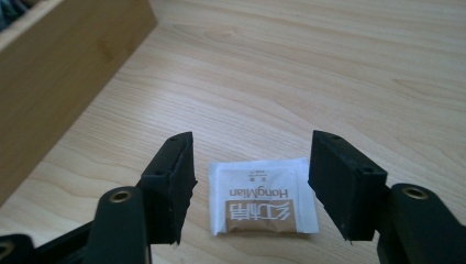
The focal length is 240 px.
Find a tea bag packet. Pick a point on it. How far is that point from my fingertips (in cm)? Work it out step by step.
Where the fingertips would meet: at (251, 145), depth ≈ 11.2 cm
Tea bag packet: at (261, 190), depth ≈ 15.8 cm
Forward = object depth - fingertip depth = 15.8 - 11.2 = 4.6 cm
Right of the fingertips ≈ 1.0 cm
Down from the fingertips ≈ 3.2 cm
Distance = sqrt(forward^2 + right^2 + down^2) = sqrt(4.6^2 + 1.0^2 + 3.2^2) = 5.7 cm
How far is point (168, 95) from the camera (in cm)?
21.1
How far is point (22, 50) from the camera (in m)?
0.153
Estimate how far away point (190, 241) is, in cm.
15.3
